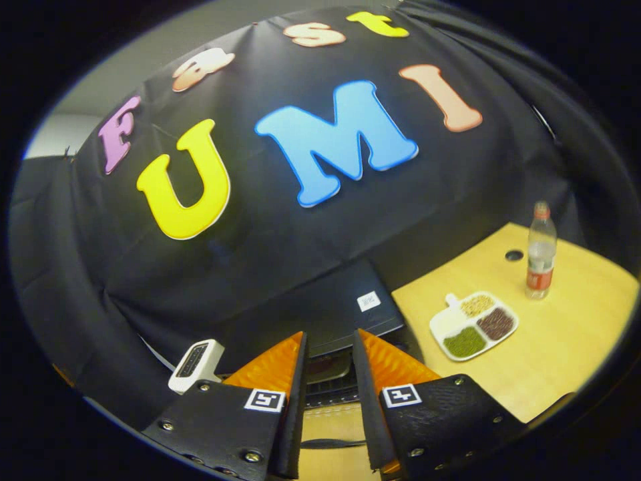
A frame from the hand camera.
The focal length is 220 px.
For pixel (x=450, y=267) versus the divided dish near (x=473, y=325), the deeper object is pixel (x=450, y=267).
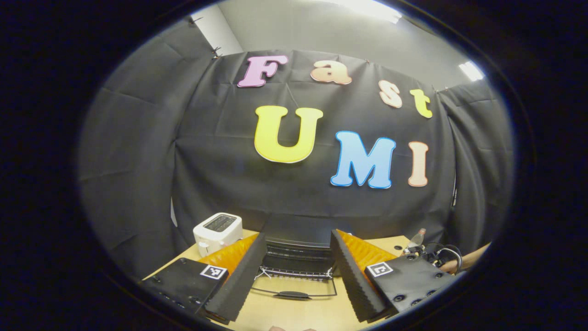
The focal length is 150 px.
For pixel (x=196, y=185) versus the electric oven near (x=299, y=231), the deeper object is pixel (x=196, y=185).
